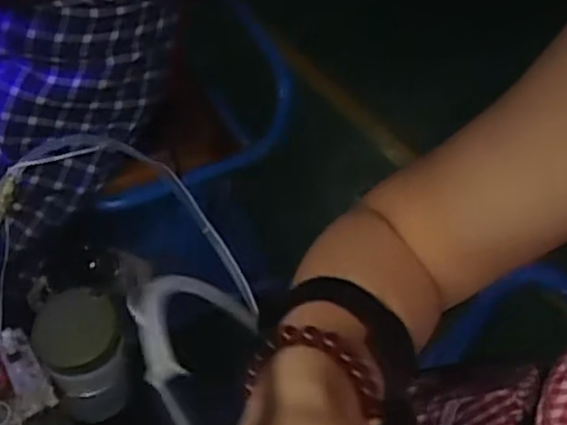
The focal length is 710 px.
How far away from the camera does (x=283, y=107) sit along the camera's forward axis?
110.0 cm

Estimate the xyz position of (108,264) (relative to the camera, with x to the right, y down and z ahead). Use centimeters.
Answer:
(-30.8, 9.1, 122.6)

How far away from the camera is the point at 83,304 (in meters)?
0.624

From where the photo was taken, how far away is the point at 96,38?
808 millimetres

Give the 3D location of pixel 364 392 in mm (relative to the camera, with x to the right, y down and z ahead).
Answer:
(31, 69, 273)

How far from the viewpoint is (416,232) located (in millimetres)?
349

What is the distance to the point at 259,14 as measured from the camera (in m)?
1.114

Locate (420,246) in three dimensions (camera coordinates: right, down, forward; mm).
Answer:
(66, 16, 348)

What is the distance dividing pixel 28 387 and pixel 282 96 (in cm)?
62.8

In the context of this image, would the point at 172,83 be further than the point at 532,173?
Yes

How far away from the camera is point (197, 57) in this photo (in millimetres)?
935

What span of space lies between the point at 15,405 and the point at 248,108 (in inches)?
22.82

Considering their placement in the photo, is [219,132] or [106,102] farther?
[219,132]

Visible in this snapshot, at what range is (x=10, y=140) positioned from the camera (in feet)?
2.822

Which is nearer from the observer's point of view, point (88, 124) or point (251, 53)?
point (88, 124)

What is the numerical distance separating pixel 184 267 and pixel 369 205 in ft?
3.066

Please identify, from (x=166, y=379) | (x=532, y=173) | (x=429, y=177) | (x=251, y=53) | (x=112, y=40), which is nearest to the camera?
(x=166, y=379)

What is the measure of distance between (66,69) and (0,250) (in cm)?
41.5

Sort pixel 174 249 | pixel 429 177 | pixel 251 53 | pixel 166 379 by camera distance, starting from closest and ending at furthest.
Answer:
pixel 166 379
pixel 429 177
pixel 251 53
pixel 174 249

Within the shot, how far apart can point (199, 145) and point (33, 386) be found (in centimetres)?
50.1

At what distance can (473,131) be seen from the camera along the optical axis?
1.107ft

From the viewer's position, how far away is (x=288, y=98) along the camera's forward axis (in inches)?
43.43

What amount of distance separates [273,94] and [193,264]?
0.376 metres
